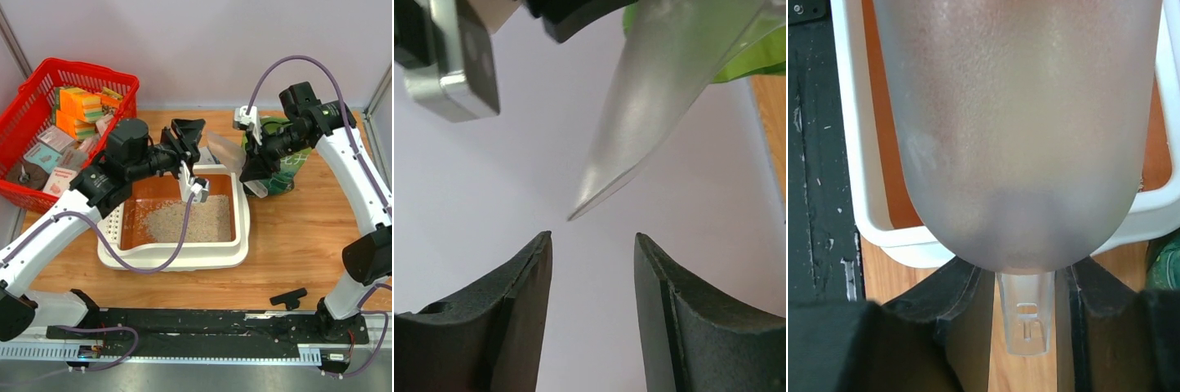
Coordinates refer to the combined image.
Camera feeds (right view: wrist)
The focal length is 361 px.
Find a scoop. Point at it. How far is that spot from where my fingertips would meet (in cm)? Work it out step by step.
Where the fingertips would meet: pixel (1008, 238), depth: about 14.9 cm
Scoop: pixel (1023, 122), depth: about 7.7 cm
Ahead = object depth - fingertip depth = 7.7 - 14.9 = -7.2 cm
Right of the fingertips: about 0.6 cm
Down from the fingertips: about -3.3 cm
Total distance = sqrt(ahead^2 + right^2 + down^2) = sqrt((-7.2)^2 + 0.6^2 + (-3.3)^2) = 7.9 cm
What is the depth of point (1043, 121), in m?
0.077
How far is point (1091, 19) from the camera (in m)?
0.069
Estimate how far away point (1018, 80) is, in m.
0.072
